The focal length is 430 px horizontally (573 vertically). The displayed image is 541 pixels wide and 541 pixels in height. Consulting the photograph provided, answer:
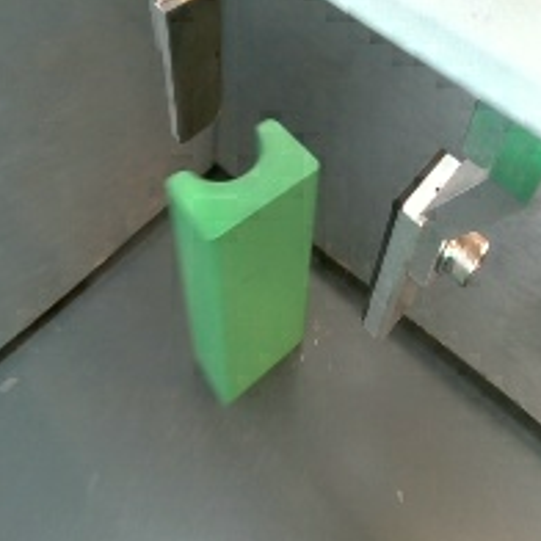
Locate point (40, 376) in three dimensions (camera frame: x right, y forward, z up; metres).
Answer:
(-0.137, 0.249, -0.048)

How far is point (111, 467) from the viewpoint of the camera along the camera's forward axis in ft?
0.730

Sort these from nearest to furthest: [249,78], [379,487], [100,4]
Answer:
[379,487] → [100,4] → [249,78]

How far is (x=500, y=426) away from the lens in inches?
9.46

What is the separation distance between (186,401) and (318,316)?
9.2cm

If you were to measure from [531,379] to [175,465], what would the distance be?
0.192 m

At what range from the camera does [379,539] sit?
0.208m

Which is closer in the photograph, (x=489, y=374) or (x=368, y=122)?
(x=489, y=374)

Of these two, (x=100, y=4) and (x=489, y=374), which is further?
(x=100, y=4)

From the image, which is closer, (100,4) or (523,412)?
(523,412)

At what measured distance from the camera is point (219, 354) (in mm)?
217

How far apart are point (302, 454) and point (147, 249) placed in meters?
0.153

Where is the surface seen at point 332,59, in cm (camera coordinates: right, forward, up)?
(4.2, 29.7, 10.7)

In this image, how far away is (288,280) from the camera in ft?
0.720

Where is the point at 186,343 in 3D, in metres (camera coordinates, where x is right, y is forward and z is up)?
(-0.052, 0.264, -0.034)

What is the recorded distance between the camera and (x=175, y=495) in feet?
0.710

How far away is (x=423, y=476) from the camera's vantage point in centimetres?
22.5

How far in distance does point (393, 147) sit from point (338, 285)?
7.4cm

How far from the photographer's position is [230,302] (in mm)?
195

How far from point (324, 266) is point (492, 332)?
0.106m

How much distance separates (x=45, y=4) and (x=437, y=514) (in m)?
0.319

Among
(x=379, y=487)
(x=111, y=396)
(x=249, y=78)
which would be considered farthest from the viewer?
(x=249, y=78)

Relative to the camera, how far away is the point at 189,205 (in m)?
0.178
